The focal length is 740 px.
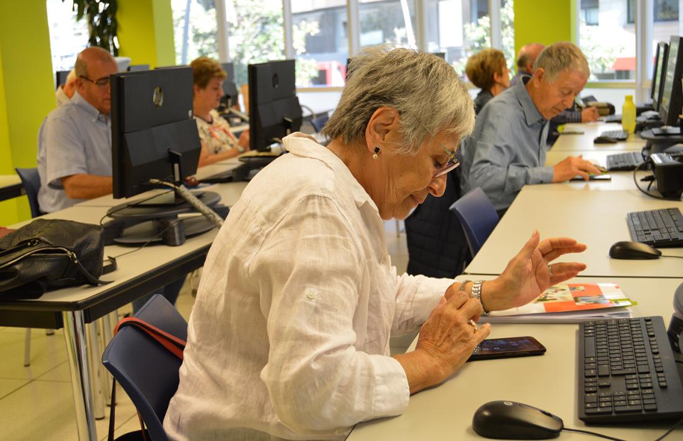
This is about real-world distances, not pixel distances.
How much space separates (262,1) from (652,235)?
916cm

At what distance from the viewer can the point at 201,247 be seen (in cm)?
251

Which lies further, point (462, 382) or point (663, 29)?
point (663, 29)

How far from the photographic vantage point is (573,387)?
124cm

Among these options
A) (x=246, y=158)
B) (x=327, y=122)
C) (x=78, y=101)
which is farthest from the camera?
(x=246, y=158)

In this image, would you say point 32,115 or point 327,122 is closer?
point 327,122

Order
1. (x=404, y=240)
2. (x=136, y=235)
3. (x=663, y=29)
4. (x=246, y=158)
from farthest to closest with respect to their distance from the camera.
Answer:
(x=663, y=29)
(x=404, y=240)
(x=246, y=158)
(x=136, y=235)

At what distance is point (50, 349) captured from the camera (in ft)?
11.7

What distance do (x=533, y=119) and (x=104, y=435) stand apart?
221 cm

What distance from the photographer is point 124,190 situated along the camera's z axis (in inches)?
97.2

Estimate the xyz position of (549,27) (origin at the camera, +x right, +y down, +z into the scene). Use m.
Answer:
(2.39, -2.22, 8.52)

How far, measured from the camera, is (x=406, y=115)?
1.26 meters

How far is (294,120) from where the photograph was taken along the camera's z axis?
3.99 meters

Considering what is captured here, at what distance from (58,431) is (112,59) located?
5.61ft

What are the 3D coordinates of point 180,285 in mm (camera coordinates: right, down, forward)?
(-720, 291, 3326)

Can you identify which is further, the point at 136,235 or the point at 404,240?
the point at 404,240

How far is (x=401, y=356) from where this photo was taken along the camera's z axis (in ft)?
4.17

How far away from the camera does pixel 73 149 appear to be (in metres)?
3.35

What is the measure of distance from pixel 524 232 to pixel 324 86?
8343 millimetres

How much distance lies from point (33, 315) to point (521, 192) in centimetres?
193

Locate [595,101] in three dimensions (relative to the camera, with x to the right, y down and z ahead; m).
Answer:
(2.45, -1.15, 7.17)

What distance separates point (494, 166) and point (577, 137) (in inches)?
77.8

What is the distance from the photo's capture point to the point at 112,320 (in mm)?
2949
